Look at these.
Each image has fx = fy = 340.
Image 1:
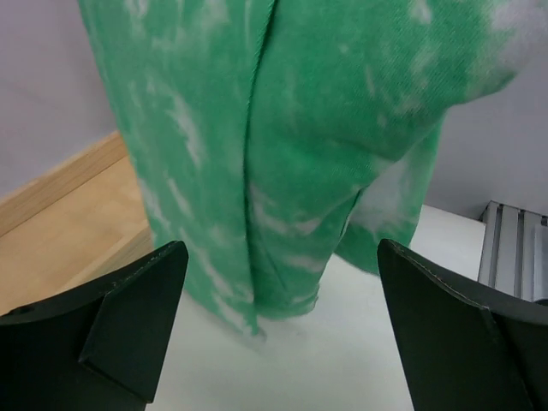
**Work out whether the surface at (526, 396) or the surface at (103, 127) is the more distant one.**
surface at (103, 127)

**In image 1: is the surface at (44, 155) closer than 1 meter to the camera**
Yep.

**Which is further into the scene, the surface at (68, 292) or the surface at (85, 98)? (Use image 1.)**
surface at (85, 98)

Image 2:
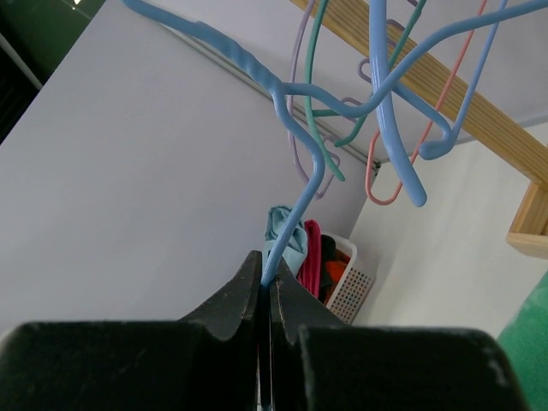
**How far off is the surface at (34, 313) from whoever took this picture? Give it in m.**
0.828

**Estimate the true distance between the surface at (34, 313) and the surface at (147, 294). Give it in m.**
0.268

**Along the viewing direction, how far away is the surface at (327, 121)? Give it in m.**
1.038

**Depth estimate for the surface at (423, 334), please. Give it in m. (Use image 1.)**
0.101

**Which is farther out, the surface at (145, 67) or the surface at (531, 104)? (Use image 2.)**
surface at (145, 67)

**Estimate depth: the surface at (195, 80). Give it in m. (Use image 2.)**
0.958

